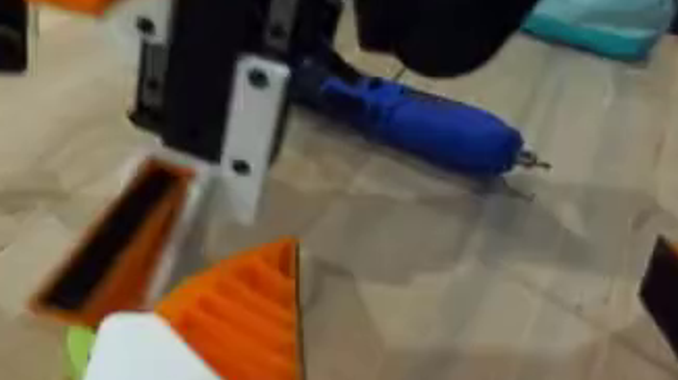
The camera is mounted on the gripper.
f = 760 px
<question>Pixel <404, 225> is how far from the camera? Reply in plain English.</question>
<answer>49.9 cm from the camera.</answer>
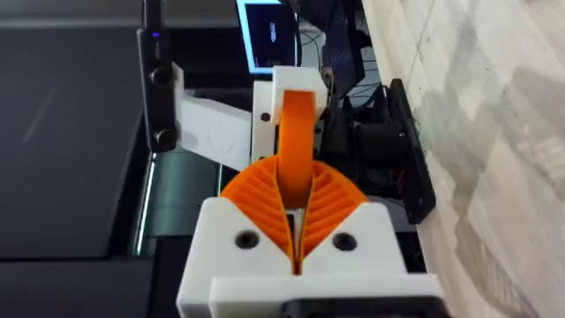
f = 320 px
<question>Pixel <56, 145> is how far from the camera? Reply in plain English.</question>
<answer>261.2 cm from the camera.</answer>
